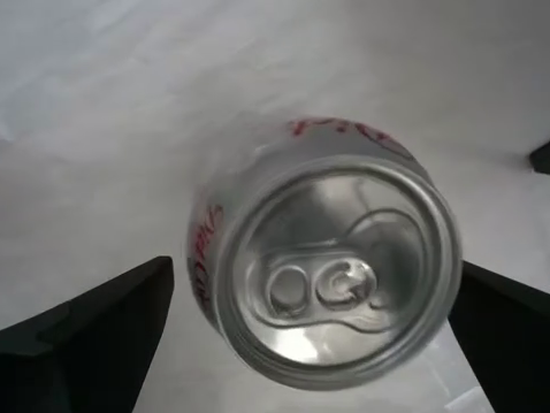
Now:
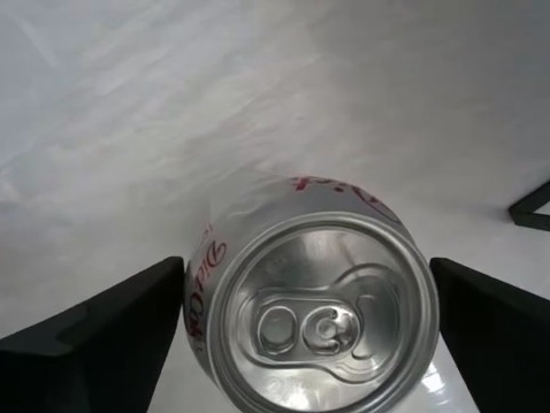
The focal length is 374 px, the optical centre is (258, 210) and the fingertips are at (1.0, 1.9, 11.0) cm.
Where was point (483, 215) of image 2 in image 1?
[502, 163]
